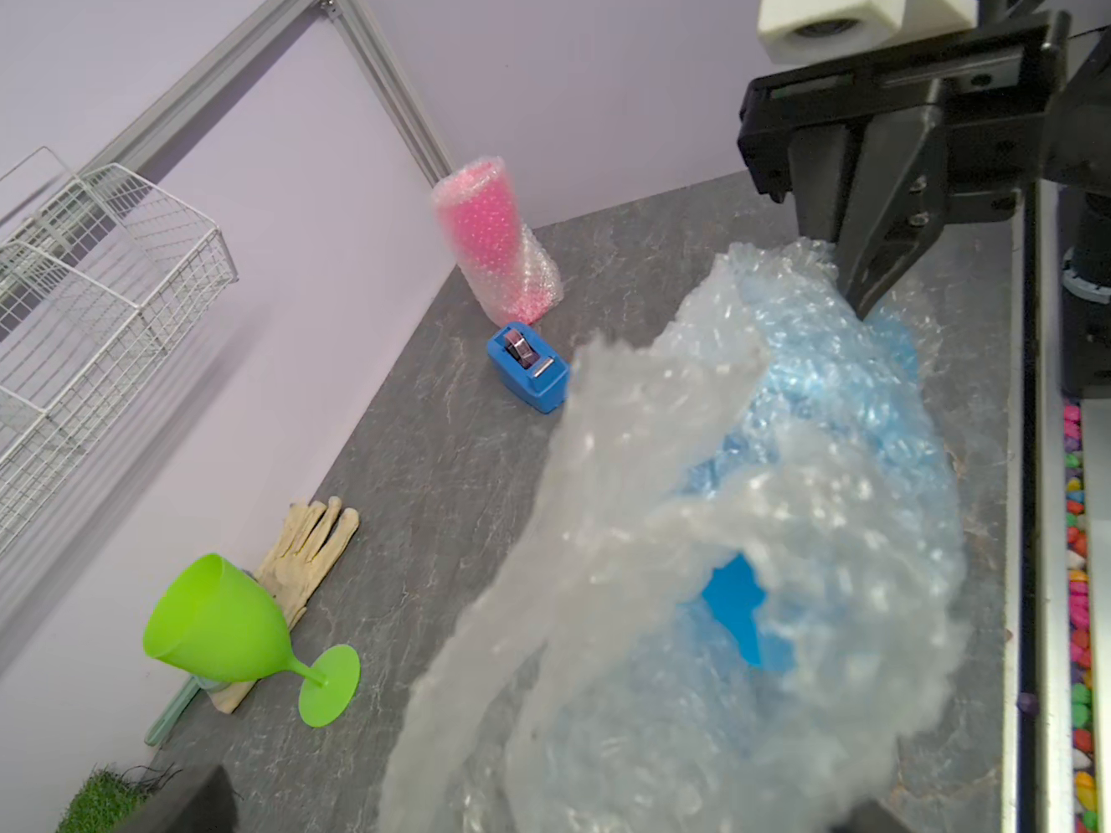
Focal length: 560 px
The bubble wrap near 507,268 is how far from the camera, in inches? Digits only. 27.0
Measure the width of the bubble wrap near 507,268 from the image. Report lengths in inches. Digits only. 3.7
